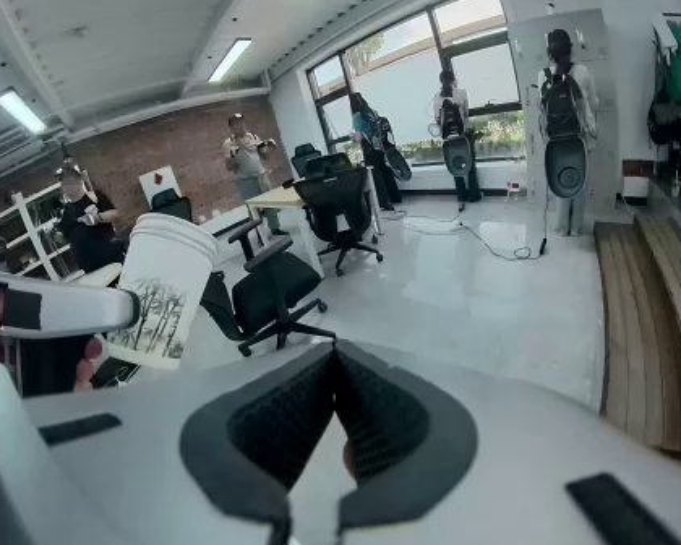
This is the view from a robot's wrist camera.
What's the range from the camera to the surface at (x=506, y=77)?

2.0m

How far does the surface at (x=435, y=88) lie from the point of view of this shot?

2.6m

Now find how far the surface at (x=459, y=98) is from the surface at (x=435, y=88).

0.8m

I need to know which is nearer the camera, the surface at (x=459, y=98) or the surface at (x=406, y=291).

The surface at (x=406, y=291)

